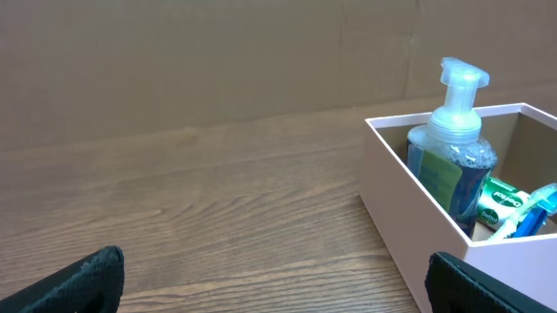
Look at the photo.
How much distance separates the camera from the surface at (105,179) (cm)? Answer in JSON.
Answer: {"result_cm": 46.3}
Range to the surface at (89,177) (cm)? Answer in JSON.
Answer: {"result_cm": 47.2}
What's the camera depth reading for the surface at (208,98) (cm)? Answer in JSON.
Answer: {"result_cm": 58.1}
